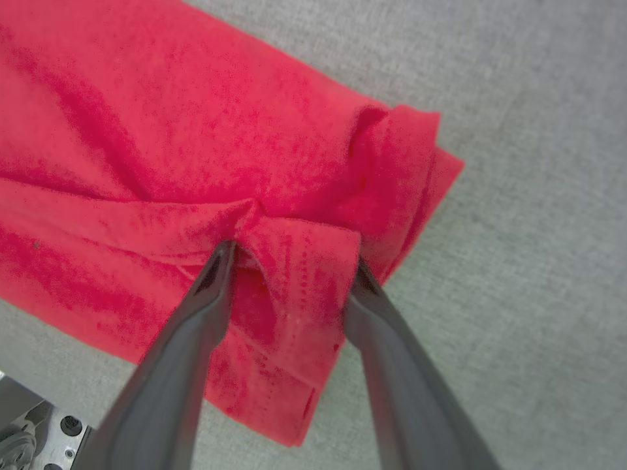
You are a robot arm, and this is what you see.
**Question:** What depth does the camera see the surface at 41,154 at? Use centimetres. No need to be exact.
**Answer:** The depth is 11 cm.

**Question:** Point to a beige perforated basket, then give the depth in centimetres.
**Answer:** I don't see any beige perforated basket in this image.

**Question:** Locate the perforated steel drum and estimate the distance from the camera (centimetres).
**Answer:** I'd need a view that shows the perforated steel drum, and this one doesn't.

**Question:** Where along the depth axis is the garment at pixel 124,130, counting from the camera? Use centimetres. No need to be exact.
**Answer:** 11 cm from the camera.

